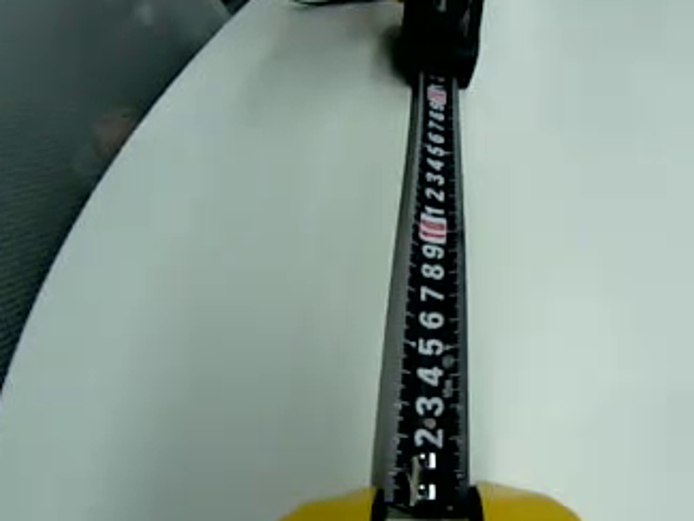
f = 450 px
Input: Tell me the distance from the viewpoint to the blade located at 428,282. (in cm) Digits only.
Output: 15.5
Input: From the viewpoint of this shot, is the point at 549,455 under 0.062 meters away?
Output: No.
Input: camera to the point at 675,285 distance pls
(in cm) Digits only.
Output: 15.0
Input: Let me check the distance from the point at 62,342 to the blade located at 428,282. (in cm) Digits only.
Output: 16.5
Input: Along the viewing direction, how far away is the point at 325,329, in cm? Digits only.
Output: 16.1
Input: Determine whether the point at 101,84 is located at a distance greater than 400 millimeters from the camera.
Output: No.
